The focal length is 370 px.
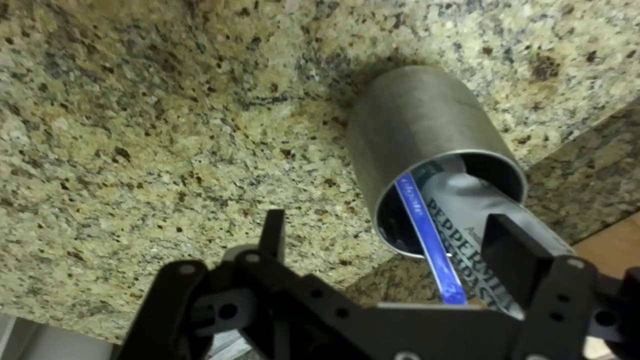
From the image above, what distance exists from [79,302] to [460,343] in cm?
45.3

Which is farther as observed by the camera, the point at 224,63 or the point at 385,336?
the point at 224,63

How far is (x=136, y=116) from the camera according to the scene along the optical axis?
265 millimetres

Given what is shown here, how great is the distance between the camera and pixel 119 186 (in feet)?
1.005

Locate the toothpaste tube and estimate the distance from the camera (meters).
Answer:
(467,225), 0.184 meters

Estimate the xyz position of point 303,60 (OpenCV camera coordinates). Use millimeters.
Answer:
(-11, -81, 245)

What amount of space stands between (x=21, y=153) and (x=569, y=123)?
0.430 meters

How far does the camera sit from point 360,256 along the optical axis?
393mm

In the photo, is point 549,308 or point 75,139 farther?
point 75,139

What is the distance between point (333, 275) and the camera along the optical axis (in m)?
0.411

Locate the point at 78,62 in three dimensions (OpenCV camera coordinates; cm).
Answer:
(-15.6, -7.7, 23.7)

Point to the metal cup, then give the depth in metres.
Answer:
(420, 133), 0.193 metres

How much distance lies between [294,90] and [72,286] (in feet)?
1.081

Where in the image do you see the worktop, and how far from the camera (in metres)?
(150, 150), 0.284 metres

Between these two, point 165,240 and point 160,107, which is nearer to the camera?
point 160,107

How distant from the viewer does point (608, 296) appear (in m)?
0.111

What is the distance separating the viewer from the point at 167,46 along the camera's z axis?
0.768 feet

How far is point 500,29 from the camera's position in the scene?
0.241 m

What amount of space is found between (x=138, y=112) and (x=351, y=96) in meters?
0.153

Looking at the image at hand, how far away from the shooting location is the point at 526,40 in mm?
248
